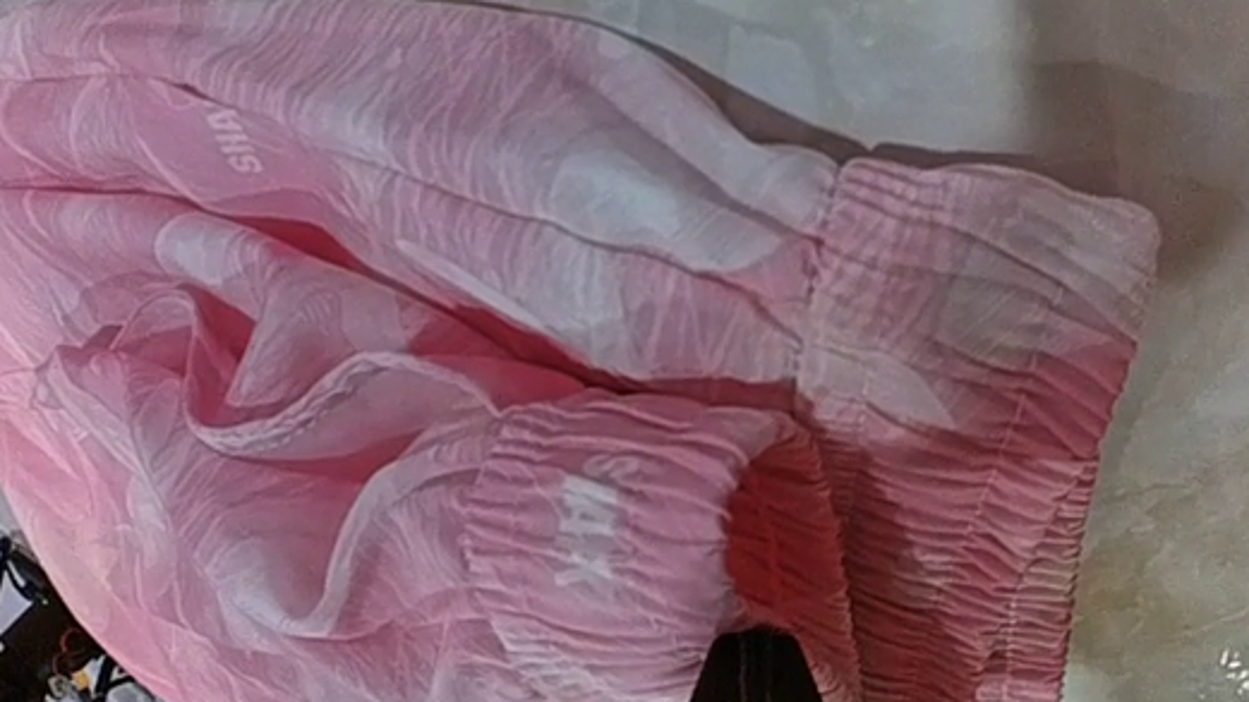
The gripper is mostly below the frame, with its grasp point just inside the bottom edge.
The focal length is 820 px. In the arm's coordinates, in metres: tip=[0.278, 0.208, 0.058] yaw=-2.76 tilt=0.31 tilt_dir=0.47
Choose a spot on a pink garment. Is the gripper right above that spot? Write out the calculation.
Pink garment: at (435, 382)
Where the gripper would land: (773, 618)
Gap right in the picture ≈ -0.068 m
Gap up in the picture ≈ 0.009 m
Picture right, in the arm's axes = (cos(yaw), sin(yaw)) = (cos(-2.76), sin(-2.76)) = (-0.928, -0.372)
Picture up, in the arm's axes = (-sin(yaw), cos(yaw)) = (0.372, -0.928)
Move = gap right * picture right + gap up * picture up = -0.068 * (-0.928, -0.372) + 0.009 * (0.372, -0.928) = (0.066, 0.017) m
Goal = tip + move = (0.278, 0.208) + (0.066, 0.017) = (0.344, 0.225) m
Length of the move = sqrt(0.066^2 + 0.017^2) = 0.068 m
Lined up (within 0.02 m)? 0.068 >= 0.02, so no
